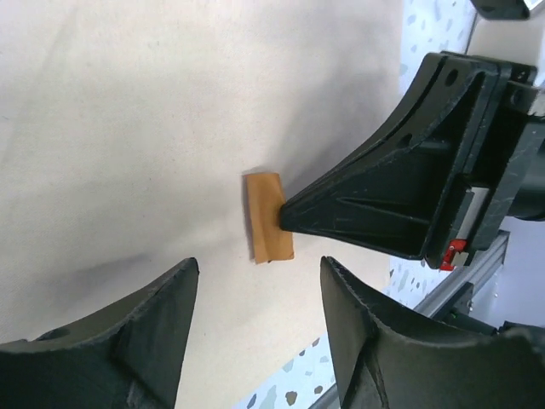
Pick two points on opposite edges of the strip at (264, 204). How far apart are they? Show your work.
Real size ≈ 5.6 cm
Opposite edges: (259, 172), (274, 260)
Size in the image = sqrt((274 - 259)^2 + (260 - 172)^2) = 89 px
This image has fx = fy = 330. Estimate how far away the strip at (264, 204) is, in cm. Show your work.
Depth = focal length * real size / size in the image = 330 * 5.6 / 89 = 20.8 cm
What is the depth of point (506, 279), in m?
0.691
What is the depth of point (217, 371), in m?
0.209
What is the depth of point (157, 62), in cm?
14.1
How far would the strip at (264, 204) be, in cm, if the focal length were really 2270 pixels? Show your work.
Depth = focal length * real size / size in the image = 2270 * 5.6 / 89 = 142.8 cm
